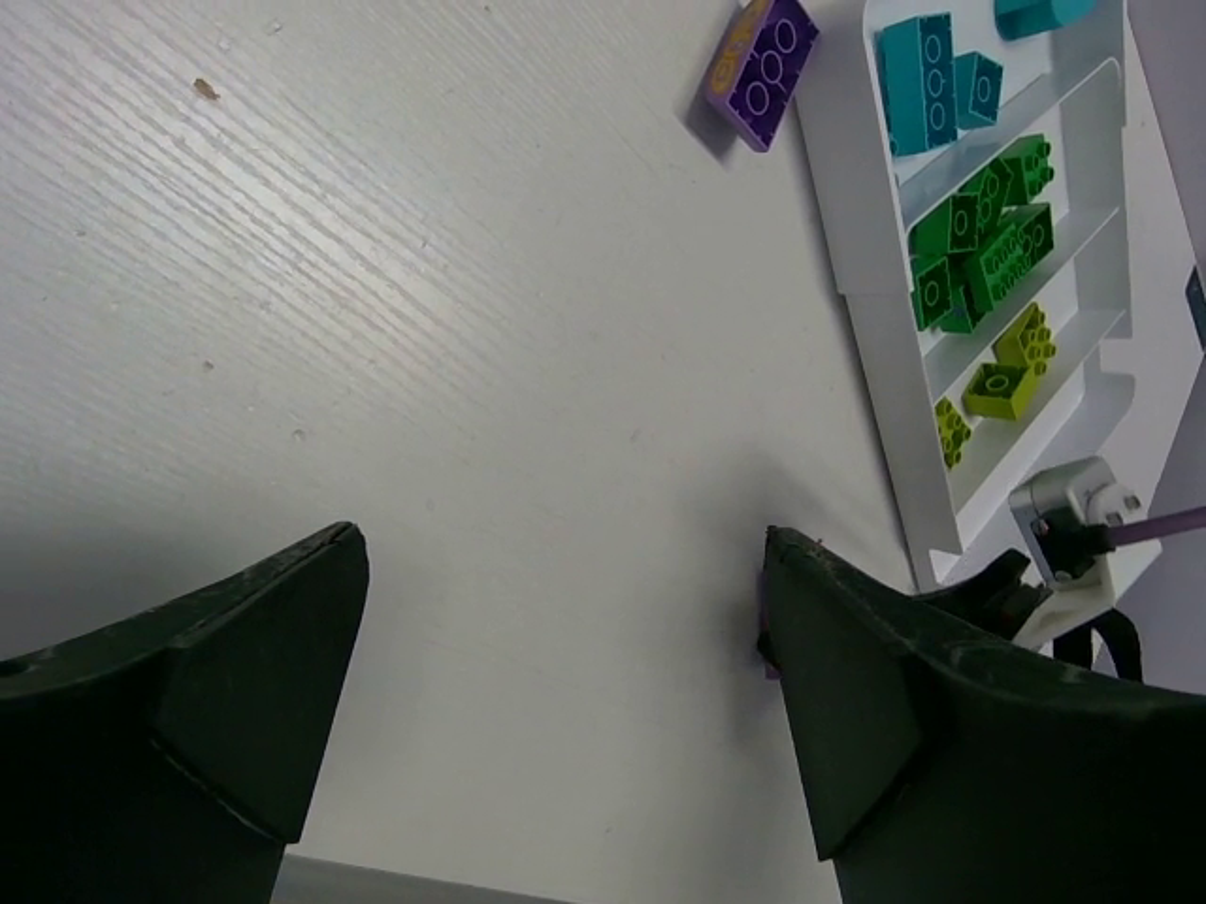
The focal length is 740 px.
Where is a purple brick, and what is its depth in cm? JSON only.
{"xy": [760, 61], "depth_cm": 30.8}
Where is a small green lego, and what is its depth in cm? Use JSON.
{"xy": [952, 428], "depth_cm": 44.1}
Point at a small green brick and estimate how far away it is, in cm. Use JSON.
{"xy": [948, 230], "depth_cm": 40.1}
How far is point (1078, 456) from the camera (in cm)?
55.6
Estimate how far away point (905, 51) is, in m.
0.369
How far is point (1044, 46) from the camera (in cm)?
47.5
